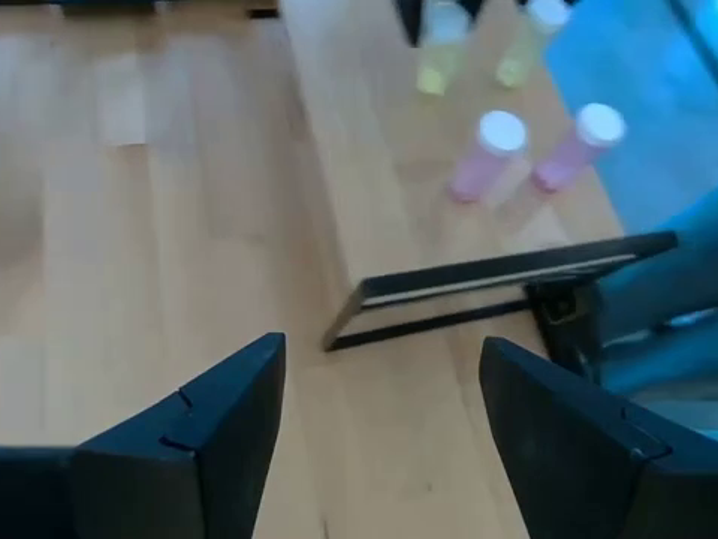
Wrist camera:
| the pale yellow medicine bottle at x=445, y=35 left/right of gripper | right |
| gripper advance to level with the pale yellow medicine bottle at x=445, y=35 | 22.6 centimeters |
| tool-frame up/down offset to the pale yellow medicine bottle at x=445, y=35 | up 9.2 centimeters |
